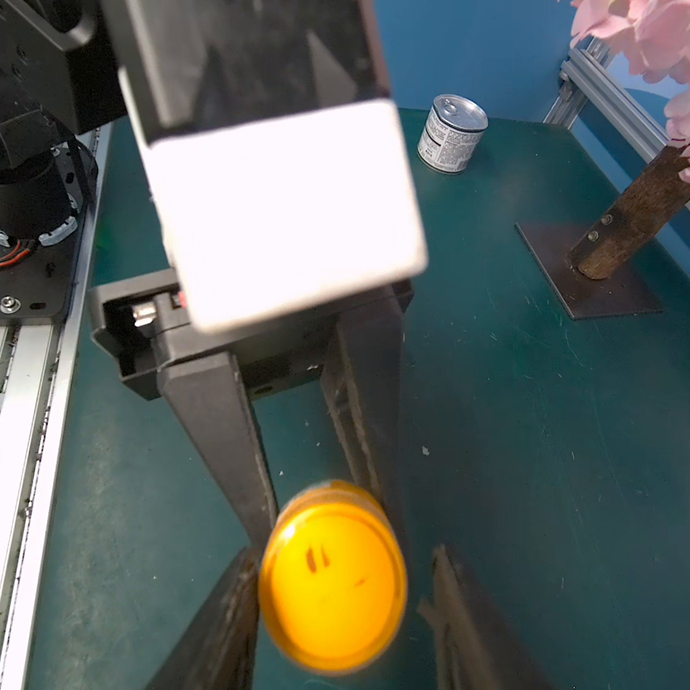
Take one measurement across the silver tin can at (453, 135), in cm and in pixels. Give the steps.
True size ≈ 7.1 cm
Opposite edges: (425, 124), (476, 144)
Apparent size = √((476 − 425)² + (144 − 124)²) = 55 px
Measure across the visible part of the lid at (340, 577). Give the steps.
True size ≈ 3.2 cm
Opposite edges: (260, 577), (405, 577)
Apparent size = 405 − 260 = 145 px
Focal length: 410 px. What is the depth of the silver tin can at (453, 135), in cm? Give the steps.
Distance = focal length × true size ÷ apparent size = 410 × 7.1 ÷ 55 = 52.9 cm
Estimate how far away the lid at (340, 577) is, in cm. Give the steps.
Distance = focal length × true size ÷ apparent size = 410 × 3.2 ÷ 145 = 9.0 cm
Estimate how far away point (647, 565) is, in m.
0.33
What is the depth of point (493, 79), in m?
0.66
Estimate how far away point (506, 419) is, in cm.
37.0
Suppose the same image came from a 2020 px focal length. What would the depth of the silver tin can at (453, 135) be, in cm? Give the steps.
Distance = focal length × true size ÷ apparent size = 2020 × 7.1 ÷ 55 = 260.8 cm
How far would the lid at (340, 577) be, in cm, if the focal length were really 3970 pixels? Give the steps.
Distance = focal length × true size ÷ apparent size = 3970 × 3.2 ÷ 145 = 87.6 cm
